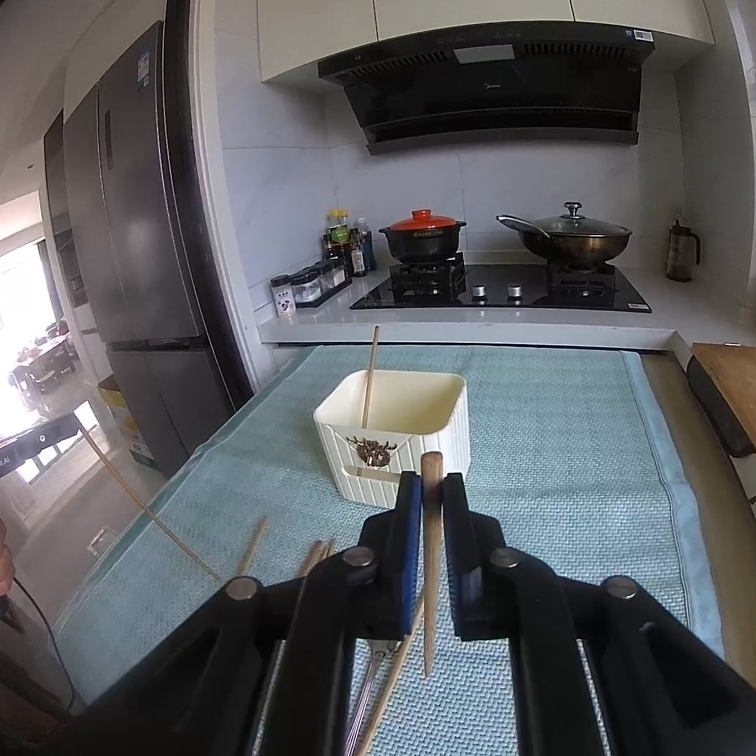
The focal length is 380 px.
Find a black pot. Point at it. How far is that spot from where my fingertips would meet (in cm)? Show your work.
Where the fingertips would meet: at (432, 485), depth ~ 12.9 cm
Black pot: at (416, 245), depth ~ 98.9 cm
Forward = object depth - fingertip depth = 98.9 - 12.9 = 86.0 cm
Right of the fingertips ~ -3.7 cm
Down from the fingertips ~ -40.7 cm
Total distance = sqrt(forward**2 + right**2 + down**2) = sqrt(86.0**2 + (-3.7)**2 + (-40.7)**2) = 95.2 cm
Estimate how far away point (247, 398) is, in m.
1.008
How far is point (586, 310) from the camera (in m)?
0.799
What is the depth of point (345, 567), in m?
0.067
